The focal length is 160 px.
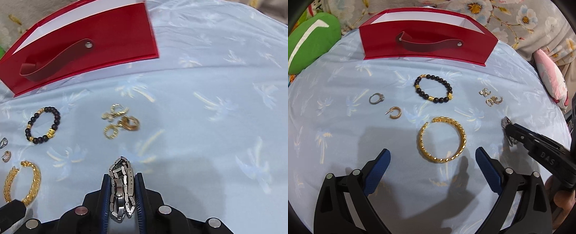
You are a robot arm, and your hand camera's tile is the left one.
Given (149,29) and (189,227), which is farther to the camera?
(149,29)

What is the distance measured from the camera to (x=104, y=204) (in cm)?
7.6

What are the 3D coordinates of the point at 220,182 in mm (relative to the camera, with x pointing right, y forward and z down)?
(62, 111, 49)

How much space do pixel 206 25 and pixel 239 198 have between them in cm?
35.6

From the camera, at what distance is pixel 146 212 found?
7.3cm

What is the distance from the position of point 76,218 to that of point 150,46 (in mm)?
237

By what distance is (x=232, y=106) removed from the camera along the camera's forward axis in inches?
6.30

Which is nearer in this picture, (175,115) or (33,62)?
(175,115)

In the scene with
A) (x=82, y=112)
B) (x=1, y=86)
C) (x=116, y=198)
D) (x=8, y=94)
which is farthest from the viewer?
(x=1, y=86)

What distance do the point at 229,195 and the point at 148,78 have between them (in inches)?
6.32

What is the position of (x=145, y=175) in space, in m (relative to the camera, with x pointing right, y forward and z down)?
(0.002, 0.126, 0.047)

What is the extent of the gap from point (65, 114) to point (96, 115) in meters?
0.050

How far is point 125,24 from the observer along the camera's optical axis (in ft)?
0.656

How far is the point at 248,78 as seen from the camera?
0.188m

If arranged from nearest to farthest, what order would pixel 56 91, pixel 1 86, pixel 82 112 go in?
pixel 82 112 < pixel 56 91 < pixel 1 86

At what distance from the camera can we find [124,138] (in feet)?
0.505

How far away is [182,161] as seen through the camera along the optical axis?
0.129 meters

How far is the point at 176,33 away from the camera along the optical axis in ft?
0.992

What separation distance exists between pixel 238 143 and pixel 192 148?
45mm

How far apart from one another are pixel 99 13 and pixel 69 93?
123 millimetres

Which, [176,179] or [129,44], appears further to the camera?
[129,44]

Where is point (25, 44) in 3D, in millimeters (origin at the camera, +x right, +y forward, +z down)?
(-307, 323, -213)

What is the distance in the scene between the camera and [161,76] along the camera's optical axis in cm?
20.6
